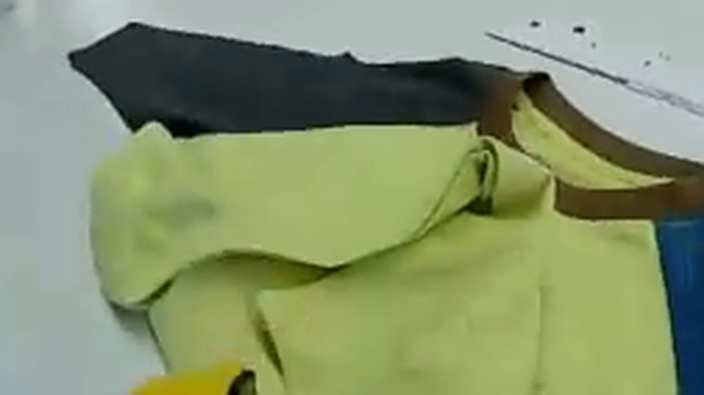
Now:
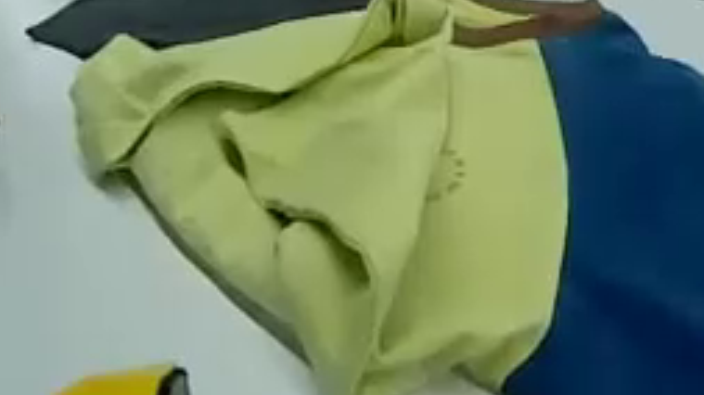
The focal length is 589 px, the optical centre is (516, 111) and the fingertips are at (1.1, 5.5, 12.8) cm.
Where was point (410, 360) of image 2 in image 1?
out of view
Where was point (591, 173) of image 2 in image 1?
out of view
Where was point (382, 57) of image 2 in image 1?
[464, 231]
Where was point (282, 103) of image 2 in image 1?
[336, 278]
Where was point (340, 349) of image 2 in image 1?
out of view
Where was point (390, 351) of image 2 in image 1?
out of view
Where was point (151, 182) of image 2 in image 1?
[171, 345]
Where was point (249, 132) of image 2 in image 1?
[290, 324]
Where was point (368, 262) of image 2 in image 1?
out of view
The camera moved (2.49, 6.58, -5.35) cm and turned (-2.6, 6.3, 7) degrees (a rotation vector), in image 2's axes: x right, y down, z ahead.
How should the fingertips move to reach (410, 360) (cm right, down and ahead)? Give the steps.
Match in image 1: out of view, so can't triangulate
Estimated depth ≈ 14.5 cm
Right of the camera ≈ -2.8 cm
Down from the camera ≈ 6.6 cm
Offset = (right, down, depth) − fingertips = (-2.8, 6.6, 14.5) − (1.1, 5.5, 12.8) = (-3.9, 1.1, 1.7) cm
Between the fingers? no
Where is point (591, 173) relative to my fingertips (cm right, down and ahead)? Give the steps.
Match in image 1: out of view, so can't triangulate
Estimated depth ≈ 21.8 cm
Right of the camera = (x − centre x) × depth / focal length = (591 − 516) × 21.8 / 589 = 2.8 cm
Down from the camera = (y − centre y) × depth / focal length = (173 − 111) × 21.8 / 589 = 2.3 cm
Offset = (right, down, depth) − fingertips = (2.8, 2.3, 21.8) − (1.1, 5.5, 12.8) = (1.7, -3.2, 9.0) cm
Between the fingers? no
